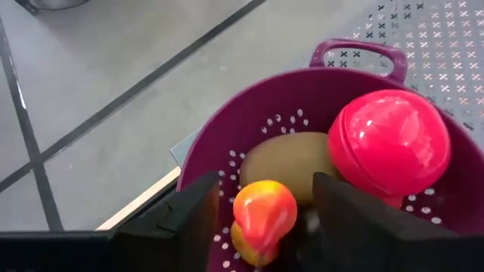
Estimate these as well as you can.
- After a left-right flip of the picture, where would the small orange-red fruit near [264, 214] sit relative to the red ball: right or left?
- right
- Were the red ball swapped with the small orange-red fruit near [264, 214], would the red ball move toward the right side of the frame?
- no
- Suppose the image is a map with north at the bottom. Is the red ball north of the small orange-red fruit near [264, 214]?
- no
